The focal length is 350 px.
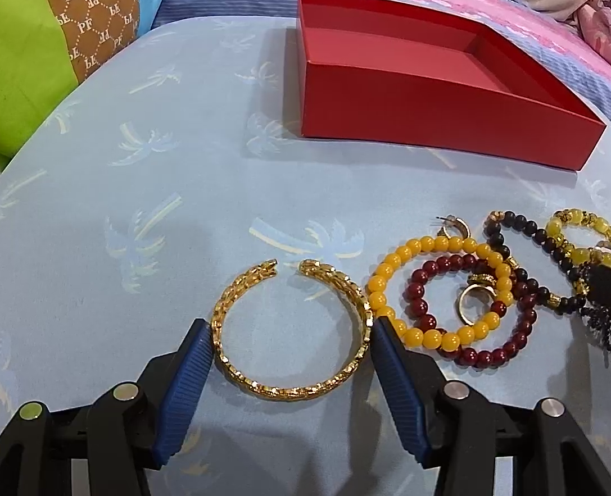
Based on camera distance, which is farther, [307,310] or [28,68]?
[28,68]

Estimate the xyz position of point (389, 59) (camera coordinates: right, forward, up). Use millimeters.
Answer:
(86, 298, 185)

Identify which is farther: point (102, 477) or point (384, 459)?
point (384, 459)

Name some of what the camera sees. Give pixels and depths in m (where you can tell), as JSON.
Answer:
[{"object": "dark red bead bracelet", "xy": [502, 340]}, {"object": "gold ring", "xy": [471, 305]}, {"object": "yellow bead bracelet", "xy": [439, 290]}, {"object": "tabletop", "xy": [92, 232], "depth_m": 0.144}, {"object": "gold open cuff bangle", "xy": [289, 327]}]

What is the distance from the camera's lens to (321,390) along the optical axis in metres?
0.112

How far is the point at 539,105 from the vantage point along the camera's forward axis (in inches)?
6.88

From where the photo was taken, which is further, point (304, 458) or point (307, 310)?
point (307, 310)

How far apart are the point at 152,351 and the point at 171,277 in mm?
33

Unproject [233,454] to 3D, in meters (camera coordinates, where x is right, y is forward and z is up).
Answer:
(-0.023, 0.098, -0.069)

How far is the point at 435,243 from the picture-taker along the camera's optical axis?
153 mm

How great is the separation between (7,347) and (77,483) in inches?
2.61

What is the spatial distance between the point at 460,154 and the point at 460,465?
7.90 inches

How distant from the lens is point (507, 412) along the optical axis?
7.0 cm

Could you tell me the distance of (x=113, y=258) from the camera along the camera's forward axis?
0.450ft

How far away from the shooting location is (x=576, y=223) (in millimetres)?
181

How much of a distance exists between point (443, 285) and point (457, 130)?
0.110m

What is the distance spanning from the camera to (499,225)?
0.538ft

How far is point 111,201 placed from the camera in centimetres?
15.7
